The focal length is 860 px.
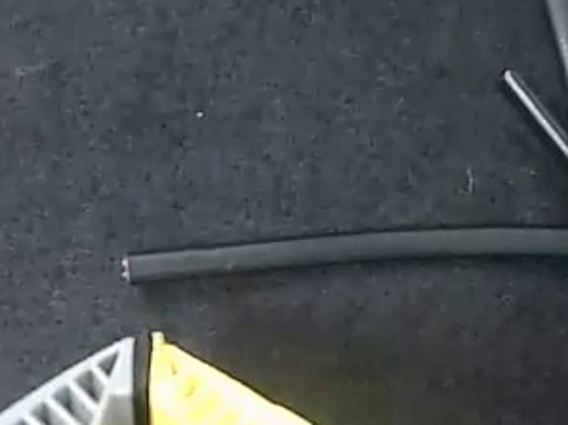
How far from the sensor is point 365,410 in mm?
140

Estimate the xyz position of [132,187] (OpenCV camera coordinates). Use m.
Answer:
(-0.026, -0.004, 0.146)

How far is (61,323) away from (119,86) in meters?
0.042

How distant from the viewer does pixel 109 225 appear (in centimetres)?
14.5

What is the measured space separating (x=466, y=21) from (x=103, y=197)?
6.8 cm

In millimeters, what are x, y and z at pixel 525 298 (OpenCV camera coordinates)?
(38, 14, 143)

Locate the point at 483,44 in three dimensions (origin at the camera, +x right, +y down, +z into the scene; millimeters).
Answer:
(33, -28, 151)

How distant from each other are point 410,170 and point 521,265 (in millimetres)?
23

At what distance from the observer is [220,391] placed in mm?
113

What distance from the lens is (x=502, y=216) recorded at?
0.146 metres

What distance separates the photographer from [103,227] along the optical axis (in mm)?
145

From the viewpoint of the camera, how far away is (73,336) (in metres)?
0.142

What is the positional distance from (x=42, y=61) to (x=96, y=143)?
0.059 ft

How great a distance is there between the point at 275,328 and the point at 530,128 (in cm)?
5.3

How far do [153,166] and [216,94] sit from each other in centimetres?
1.7

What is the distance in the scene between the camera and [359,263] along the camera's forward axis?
0.144 m

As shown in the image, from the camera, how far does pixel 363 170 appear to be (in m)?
0.147

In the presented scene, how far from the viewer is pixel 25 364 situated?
141 mm
